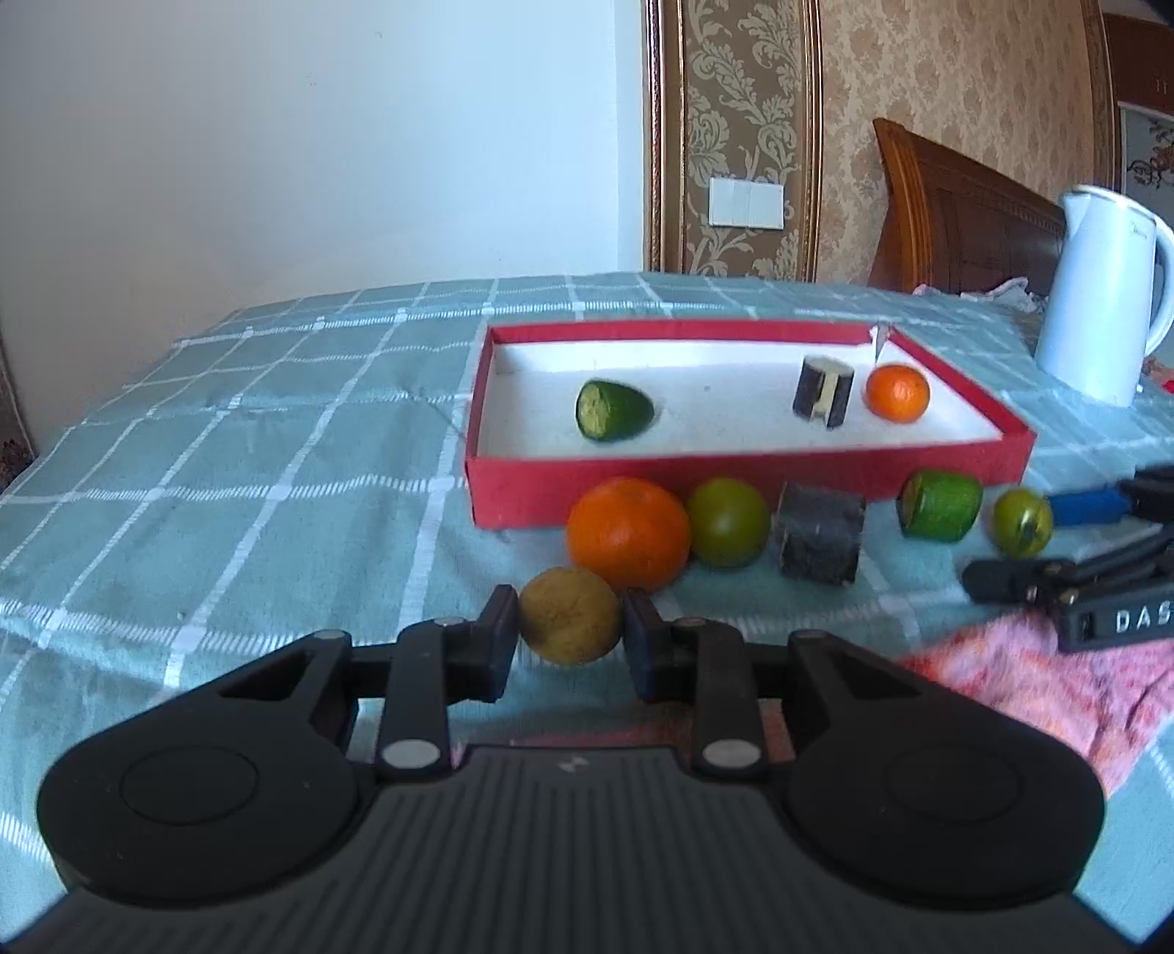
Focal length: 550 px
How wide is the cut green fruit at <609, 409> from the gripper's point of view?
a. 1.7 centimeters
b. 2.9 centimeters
b
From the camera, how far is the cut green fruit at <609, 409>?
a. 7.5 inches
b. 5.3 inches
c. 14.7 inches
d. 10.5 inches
d
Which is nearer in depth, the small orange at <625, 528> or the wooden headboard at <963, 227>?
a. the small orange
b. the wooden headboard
a
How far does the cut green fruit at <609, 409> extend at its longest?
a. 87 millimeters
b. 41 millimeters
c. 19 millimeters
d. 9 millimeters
b
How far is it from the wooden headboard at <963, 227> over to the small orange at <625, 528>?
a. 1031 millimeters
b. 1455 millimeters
b
